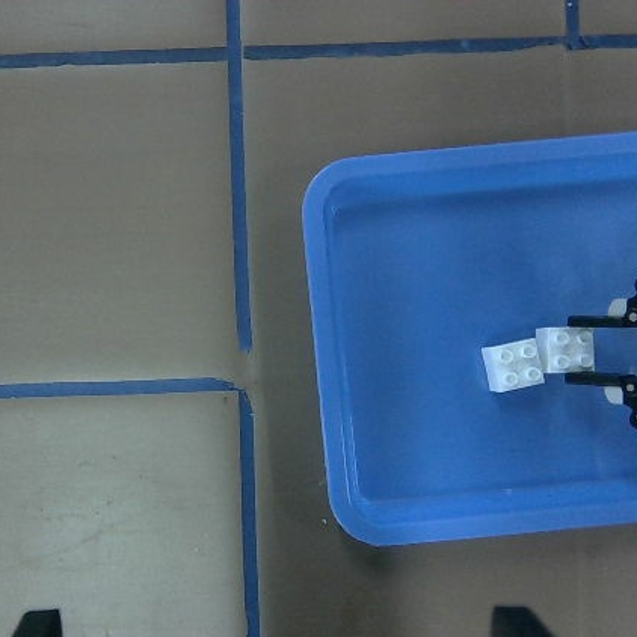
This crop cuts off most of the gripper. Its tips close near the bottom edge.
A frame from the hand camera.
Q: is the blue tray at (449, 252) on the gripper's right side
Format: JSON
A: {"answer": true}
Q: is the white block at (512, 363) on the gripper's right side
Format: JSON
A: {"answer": true}
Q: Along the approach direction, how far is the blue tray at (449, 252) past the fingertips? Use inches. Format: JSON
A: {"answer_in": 14.3}
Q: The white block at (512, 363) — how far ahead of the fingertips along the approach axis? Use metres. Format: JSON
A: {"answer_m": 0.333}
